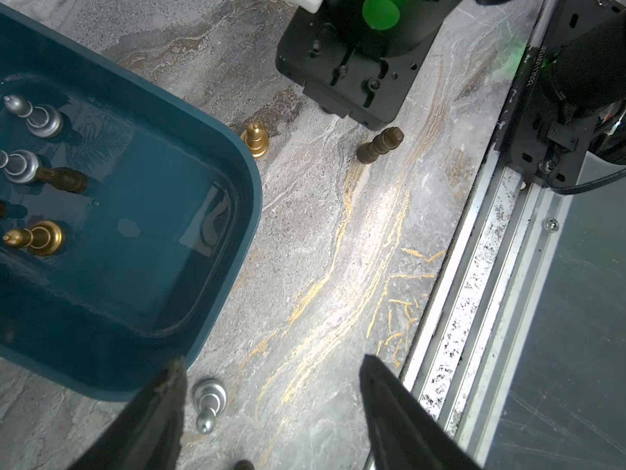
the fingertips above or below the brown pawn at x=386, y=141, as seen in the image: Below.
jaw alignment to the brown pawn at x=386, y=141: Right 8.0 cm / up 3.6 cm.
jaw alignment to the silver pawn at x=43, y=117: Left 17.4 cm / up 4.8 cm.
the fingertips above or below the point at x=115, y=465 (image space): Above.
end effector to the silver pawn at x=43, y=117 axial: 15.8 cm.
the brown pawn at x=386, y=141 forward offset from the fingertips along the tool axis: 14.4 cm.
